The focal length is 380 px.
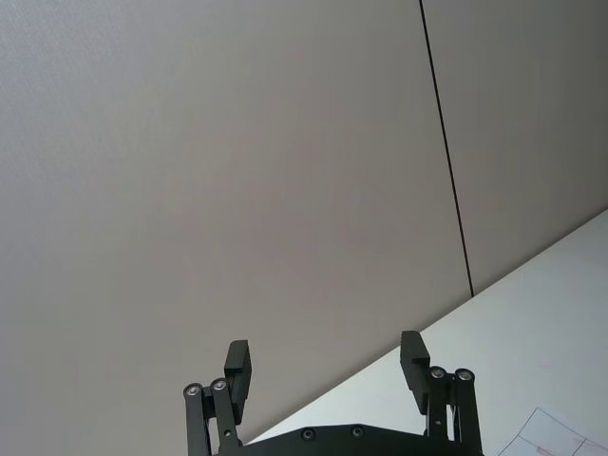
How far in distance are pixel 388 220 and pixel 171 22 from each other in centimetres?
31.7

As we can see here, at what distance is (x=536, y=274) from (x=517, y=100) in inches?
10.12

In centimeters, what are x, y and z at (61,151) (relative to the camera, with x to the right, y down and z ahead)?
(-20.3, -6.6, 31.0)

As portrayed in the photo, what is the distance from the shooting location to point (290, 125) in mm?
396

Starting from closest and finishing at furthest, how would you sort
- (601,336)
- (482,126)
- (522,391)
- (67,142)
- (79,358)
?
(67,142)
(79,358)
(522,391)
(601,336)
(482,126)

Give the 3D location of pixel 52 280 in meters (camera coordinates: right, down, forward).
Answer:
(-0.218, 0.044, 0.322)

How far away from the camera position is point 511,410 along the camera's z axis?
13.96 inches

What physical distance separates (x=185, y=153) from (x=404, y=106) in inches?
10.59

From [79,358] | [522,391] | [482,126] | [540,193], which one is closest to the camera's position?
[79,358]

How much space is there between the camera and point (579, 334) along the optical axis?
423 mm

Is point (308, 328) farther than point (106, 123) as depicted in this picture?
Yes

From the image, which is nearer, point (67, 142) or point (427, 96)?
point (67, 142)

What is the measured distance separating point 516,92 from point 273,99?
1.267 ft

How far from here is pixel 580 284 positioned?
0.499 meters

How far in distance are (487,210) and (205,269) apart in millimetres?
416

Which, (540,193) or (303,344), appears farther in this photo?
(540,193)

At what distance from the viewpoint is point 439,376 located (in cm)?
15.6

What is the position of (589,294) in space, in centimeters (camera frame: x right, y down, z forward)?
(37.1, 8.3, 47.9)

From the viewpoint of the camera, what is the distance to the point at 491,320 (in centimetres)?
46.9

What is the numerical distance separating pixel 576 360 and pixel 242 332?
356 mm

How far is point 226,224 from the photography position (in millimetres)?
381

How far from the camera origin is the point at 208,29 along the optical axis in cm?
34.7

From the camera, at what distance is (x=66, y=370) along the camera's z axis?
1.107ft
